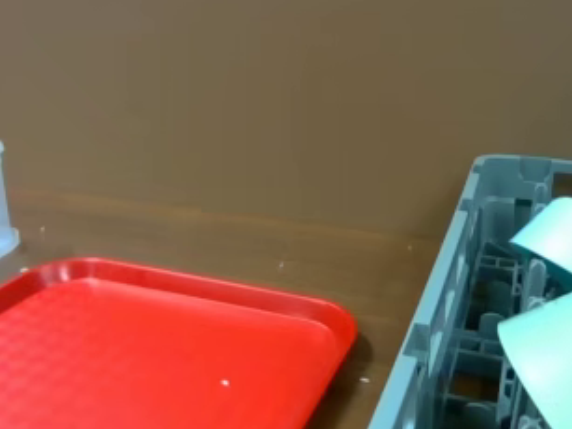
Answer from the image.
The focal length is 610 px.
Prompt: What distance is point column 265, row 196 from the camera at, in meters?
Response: approx. 0.69 m

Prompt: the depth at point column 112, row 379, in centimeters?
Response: approx. 43 cm

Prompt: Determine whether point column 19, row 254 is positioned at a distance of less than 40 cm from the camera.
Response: no

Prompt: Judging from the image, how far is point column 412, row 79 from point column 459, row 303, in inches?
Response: approx. 10 in

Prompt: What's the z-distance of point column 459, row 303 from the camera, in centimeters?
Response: approx. 41 cm

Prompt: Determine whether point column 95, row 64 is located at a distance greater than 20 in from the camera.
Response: yes

